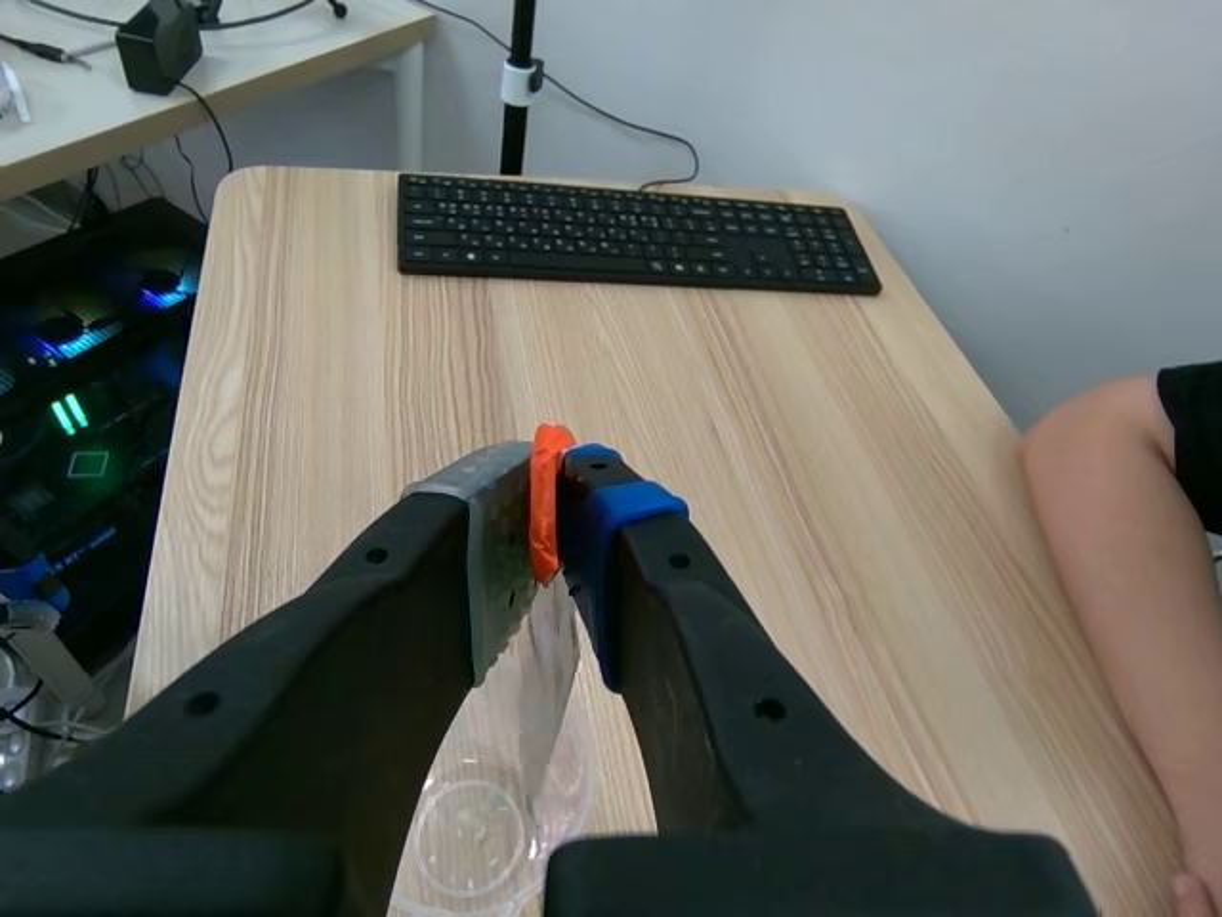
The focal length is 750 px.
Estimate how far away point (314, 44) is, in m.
0.766
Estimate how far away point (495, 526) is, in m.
0.112
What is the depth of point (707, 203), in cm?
67.6
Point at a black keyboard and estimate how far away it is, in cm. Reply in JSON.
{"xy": [464, 228], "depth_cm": 59.3}
